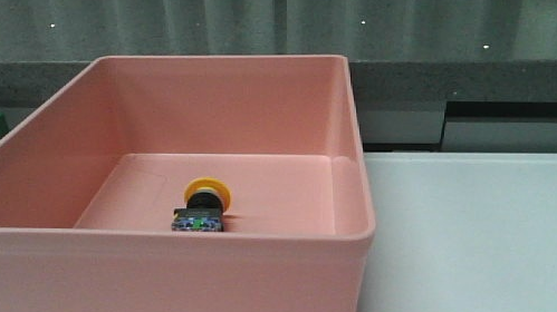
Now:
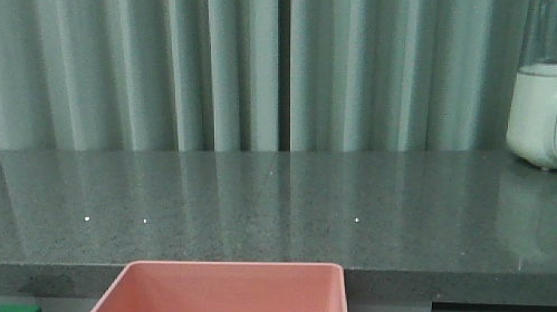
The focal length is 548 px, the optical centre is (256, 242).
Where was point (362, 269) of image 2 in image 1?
[369, 61]
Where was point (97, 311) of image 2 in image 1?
[60, 97]
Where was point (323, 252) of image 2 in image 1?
[324, 50]
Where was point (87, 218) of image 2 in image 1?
[53, 25]
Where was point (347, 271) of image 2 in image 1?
[353, 64]
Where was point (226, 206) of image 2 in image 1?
[213, 14]
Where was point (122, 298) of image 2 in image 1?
[92, 93]
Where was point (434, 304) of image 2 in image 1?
[449, 106]
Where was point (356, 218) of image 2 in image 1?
[363, 22]
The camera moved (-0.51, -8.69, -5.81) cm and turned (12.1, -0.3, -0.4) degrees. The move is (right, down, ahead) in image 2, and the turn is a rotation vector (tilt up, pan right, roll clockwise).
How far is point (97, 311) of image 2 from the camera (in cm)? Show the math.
Same point in image 1: (60, 97)
Lens distortion: small
Corrected for the turn = (60, 97) rotated by (-12.1, 0.3, 0.4) degrees = (70, 215)
Shift in y = 215 − 311 = -96 px
Pixels from centre = 215 − 242 = -27 px
Depth = (focal length × move down − pixels from centre × move ahead) ÷ shift = (548 × (-8.69) − (-27) × (-5.81)) ÷ (-96) = (-4762.12 − 156.87) ÷ (-96) = -4918.99 ÷ (-96) = 51.2 cm
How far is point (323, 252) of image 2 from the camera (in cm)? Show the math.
Same point in image 1: (324, 50)
Lens distortion: small
Corrected for the turn = (324, 50) rotated by (-12.1, 0.3, 0.4) degrees = (324, 173)
Shift in y = 173 − 252 = -79 px
Pixels from centre = 173 − 242 = -69 px
Depth = (focal length × move down − pixels from centre × move ahead) ÷ shift = (548 × (-8.69) − (-69) × (-5.81)) ÷ (-79) = (-4762.12 − 400.89) ÷ (-79) = -5163.01 ÷ (-79) = 65.4 cm
